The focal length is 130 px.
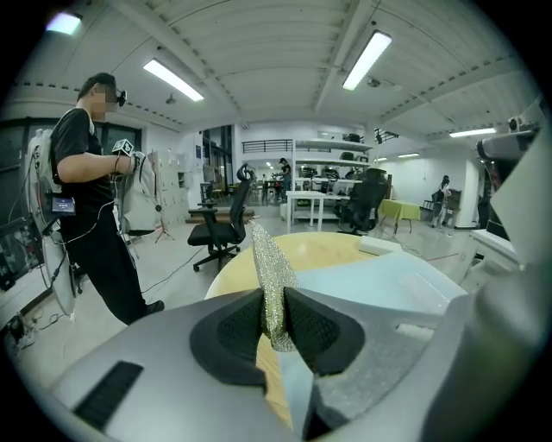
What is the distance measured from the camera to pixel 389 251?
0.340 meters

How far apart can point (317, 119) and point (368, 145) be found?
161.6cm

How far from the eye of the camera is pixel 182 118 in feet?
9.240

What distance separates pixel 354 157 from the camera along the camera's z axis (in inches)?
118.76

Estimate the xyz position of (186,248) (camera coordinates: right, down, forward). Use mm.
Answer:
(-1631, 455, 2050)

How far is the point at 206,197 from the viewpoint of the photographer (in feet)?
17.064

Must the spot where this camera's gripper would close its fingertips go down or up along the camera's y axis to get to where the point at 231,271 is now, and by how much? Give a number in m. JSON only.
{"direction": "down", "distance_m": 0.067}

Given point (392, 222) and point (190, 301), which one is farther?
point (392, 222)

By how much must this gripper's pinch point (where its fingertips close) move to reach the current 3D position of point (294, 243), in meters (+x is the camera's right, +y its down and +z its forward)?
(0.050, 0.018, 0.346)

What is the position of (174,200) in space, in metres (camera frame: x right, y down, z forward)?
(-2.780, -0.595, 2.974)

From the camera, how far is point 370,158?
2.979 m

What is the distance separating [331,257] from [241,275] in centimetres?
26.6

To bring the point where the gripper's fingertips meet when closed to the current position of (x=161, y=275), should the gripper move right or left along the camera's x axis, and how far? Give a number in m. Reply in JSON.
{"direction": "left", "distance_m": 1.552}

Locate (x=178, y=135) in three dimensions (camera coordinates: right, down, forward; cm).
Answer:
(-333.4, -293.0, 331.2)

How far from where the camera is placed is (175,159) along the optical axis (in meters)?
2.831

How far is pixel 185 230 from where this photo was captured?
9.411 ft

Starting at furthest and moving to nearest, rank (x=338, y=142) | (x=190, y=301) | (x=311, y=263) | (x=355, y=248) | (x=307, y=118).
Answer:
(x=307, y=118) → (x=338, y=142) → (x=190, y=301) → (x=355, y=248) → (x=311, y=263)

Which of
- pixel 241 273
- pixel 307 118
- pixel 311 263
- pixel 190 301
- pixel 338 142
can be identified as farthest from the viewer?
pixel 307 118

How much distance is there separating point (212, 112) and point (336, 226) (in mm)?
4711

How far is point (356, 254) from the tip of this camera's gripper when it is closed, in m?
0.381

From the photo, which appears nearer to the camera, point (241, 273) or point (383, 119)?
point (241, 273)

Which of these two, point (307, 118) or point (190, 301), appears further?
point (307, 118)

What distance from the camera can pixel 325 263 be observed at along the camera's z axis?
0.357 m

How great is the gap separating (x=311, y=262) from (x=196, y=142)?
19.513ft

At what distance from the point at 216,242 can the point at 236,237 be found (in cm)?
22.8

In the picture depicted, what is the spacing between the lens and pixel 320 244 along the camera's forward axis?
1.466 feet

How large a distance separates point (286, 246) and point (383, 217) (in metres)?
4.334
